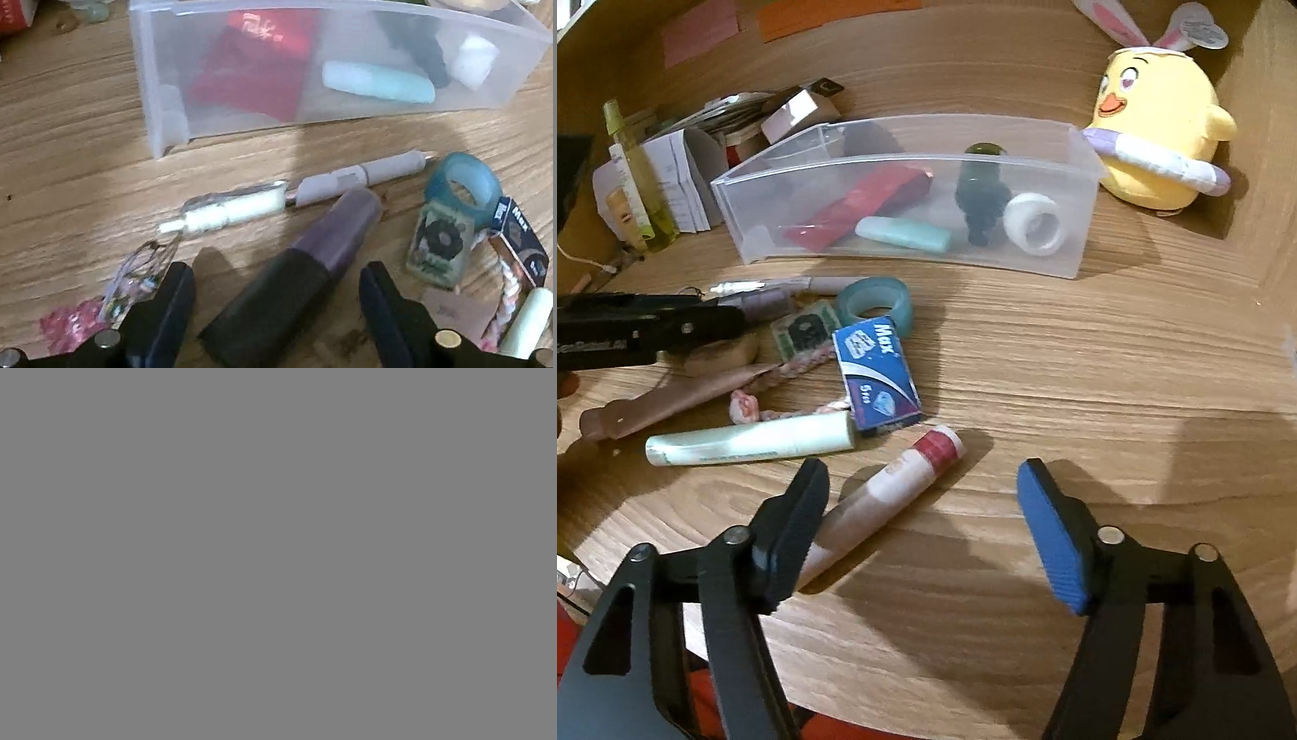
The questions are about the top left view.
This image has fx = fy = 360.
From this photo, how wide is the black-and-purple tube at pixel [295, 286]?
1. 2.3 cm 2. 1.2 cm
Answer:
1. 2.3 cm
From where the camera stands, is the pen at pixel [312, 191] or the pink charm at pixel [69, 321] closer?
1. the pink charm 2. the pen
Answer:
1. the pink charm
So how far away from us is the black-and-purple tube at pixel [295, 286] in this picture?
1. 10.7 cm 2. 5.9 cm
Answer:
1. 10.7 cm
